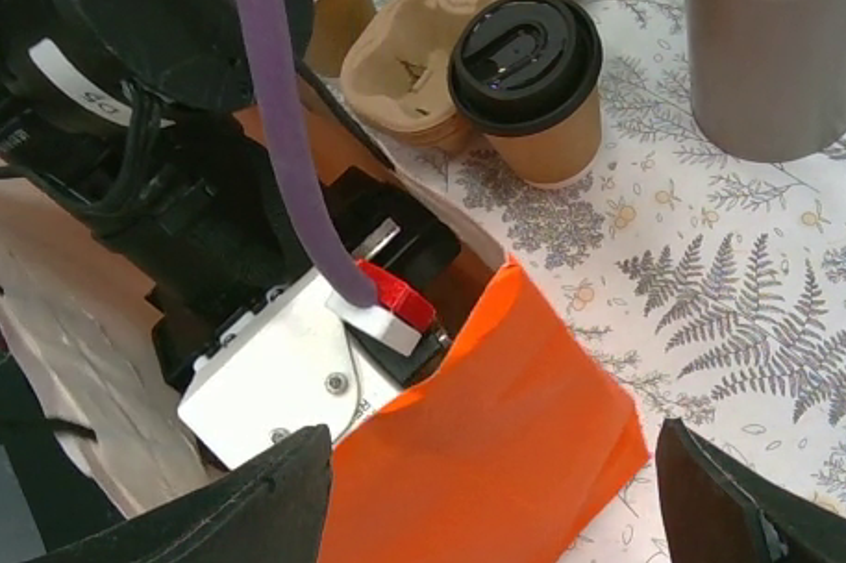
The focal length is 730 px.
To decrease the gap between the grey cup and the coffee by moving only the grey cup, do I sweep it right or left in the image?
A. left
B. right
A. left
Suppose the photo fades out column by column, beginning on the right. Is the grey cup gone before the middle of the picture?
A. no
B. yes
B. yes
